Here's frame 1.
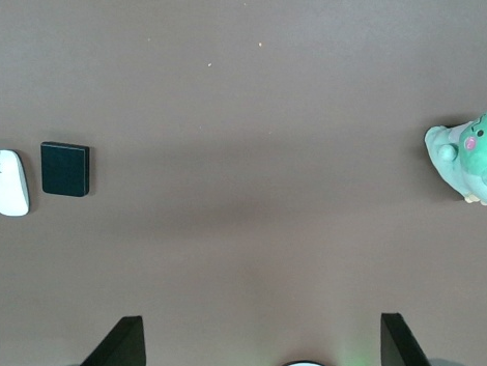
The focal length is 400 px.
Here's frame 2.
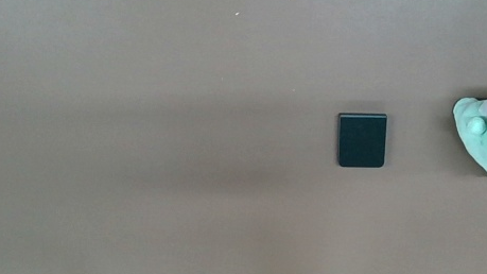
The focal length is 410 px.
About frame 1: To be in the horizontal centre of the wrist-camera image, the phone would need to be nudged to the right.
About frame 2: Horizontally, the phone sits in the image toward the right.
